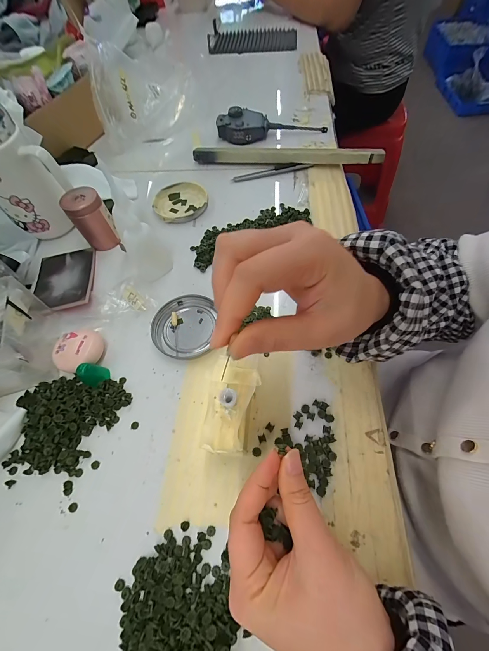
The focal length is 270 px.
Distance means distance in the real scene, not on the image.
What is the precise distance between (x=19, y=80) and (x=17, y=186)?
21.3cm

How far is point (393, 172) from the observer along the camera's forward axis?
4.146 ft

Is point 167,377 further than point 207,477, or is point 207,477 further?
point 167,377

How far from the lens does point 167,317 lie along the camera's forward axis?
31.8 centimetres

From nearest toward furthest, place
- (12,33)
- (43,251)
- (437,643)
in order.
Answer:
(437,643) < (43,251) < (12,33)

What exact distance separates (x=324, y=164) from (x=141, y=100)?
352 millimetres

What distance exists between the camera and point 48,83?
463 mm

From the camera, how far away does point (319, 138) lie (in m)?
0.489

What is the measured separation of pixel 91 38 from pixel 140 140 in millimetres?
353

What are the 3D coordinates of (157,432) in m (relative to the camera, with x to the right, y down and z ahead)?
(-0.082, 0.103, 0.256)

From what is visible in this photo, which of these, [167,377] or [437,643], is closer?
[437,643]

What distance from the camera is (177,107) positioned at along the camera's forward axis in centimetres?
53.4

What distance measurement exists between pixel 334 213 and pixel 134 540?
42.5 centimetres

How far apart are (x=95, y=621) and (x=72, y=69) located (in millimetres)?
712

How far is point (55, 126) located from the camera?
475mm

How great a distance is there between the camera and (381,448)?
0.230 m

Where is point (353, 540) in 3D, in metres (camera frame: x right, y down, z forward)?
(0.086, 0.169, 0.199)

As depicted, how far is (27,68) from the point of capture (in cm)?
42.5

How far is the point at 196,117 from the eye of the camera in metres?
0.538

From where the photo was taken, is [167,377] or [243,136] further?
[243,136]

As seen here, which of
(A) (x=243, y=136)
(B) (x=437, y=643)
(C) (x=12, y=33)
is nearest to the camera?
(B) (x=437, y=643)

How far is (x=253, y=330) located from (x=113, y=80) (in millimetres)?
578

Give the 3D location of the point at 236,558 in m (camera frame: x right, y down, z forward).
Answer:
(-0.004, 0.129, 0.143)
